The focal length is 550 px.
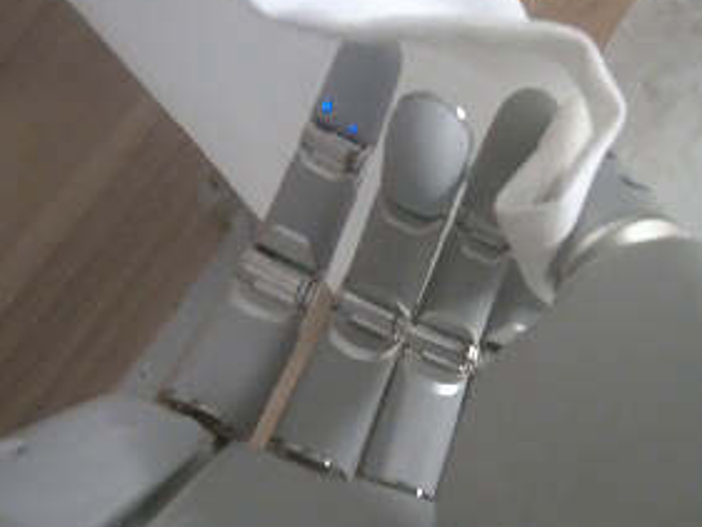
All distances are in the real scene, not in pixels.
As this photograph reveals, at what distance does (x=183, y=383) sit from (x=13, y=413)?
17.8 cm

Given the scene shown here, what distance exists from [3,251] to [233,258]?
0.10 meters

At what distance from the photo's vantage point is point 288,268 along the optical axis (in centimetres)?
10.9

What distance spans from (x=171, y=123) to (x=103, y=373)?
104 millimetres

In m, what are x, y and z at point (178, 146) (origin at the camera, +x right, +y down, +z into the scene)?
(-0.070, -0.044, 0.256)

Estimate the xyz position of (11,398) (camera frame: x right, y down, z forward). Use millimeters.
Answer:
(-130, 50, 231)

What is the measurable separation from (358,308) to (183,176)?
0.17 m

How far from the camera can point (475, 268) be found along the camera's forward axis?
0.11 meters

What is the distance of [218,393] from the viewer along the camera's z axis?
0.09 metres

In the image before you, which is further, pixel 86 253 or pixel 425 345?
pixel 86 253

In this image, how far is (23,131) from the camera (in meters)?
0.21

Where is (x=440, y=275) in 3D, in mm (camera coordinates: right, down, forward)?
(18, 3, 111)

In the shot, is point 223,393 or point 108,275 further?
point 108,275

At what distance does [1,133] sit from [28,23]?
0.109 feet

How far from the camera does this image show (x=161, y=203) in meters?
0.26

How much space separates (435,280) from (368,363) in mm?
20

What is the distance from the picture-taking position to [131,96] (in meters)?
0.23

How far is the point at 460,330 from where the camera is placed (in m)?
0.11

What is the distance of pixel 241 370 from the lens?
0.320ft

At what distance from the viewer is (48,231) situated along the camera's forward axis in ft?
0.74
